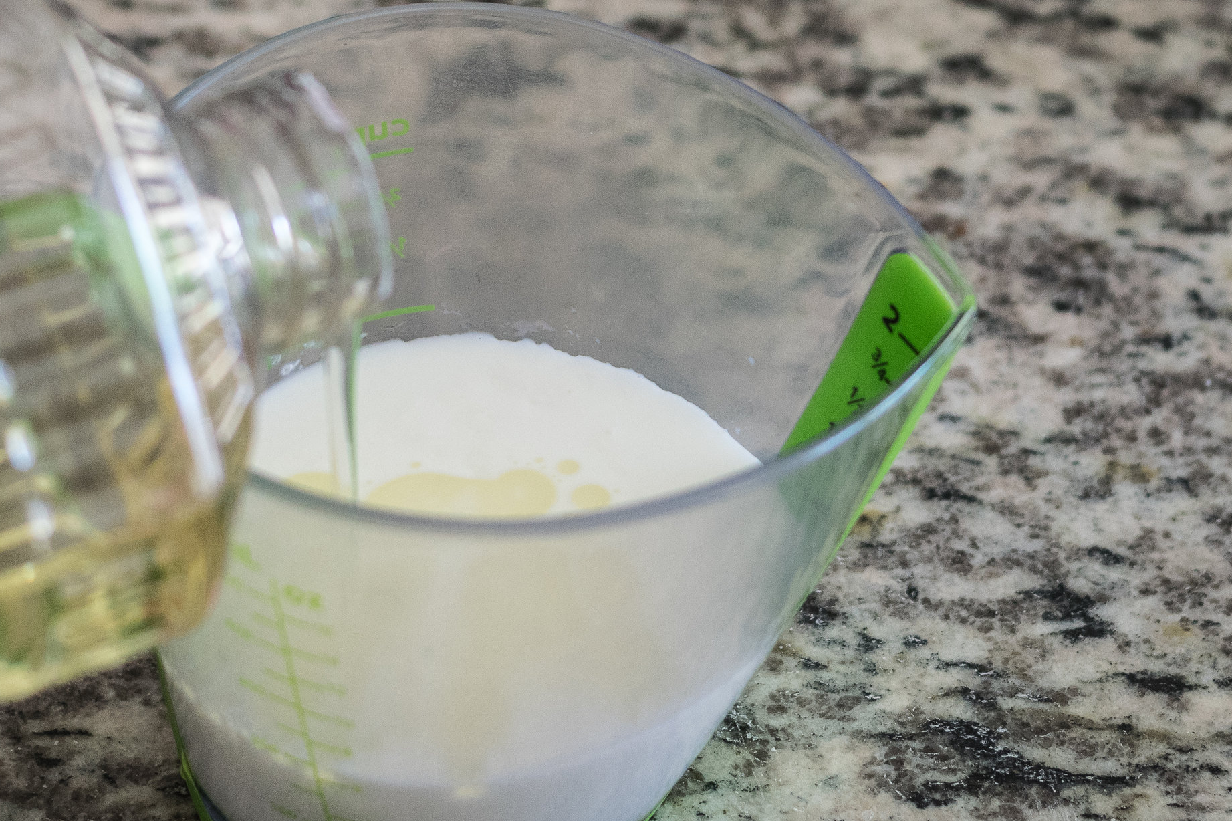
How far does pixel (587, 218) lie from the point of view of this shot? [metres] 0.422 metres
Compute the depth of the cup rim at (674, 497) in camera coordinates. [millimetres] 306 millimetres
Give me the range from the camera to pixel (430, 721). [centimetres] 32.8 centimetres
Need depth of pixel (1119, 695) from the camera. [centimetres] 40.0 centimetres
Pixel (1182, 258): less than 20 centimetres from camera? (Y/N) N
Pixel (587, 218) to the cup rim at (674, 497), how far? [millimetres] 123 millimetres
